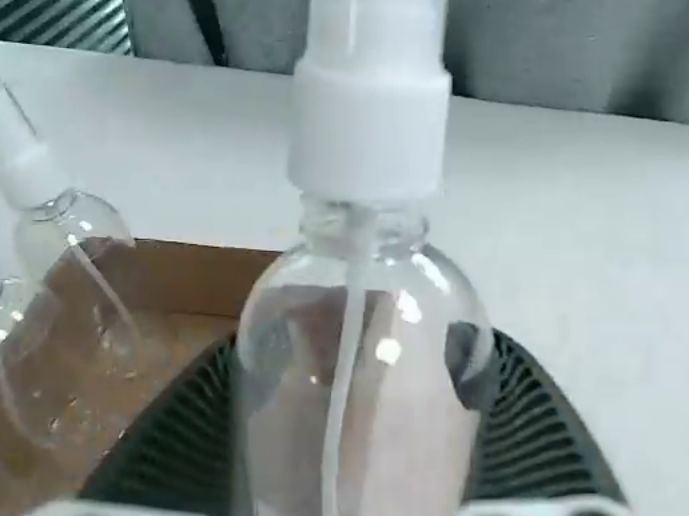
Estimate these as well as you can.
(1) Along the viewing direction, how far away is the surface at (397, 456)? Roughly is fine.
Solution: 4 in.
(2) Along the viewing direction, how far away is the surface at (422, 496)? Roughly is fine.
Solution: 4 in.
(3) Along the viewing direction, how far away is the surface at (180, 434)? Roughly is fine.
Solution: 4 in.
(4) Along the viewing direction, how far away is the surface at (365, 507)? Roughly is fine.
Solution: 4 in.
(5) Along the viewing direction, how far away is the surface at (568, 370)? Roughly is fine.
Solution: 12 in.
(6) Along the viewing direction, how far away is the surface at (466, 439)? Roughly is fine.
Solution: 4 in.
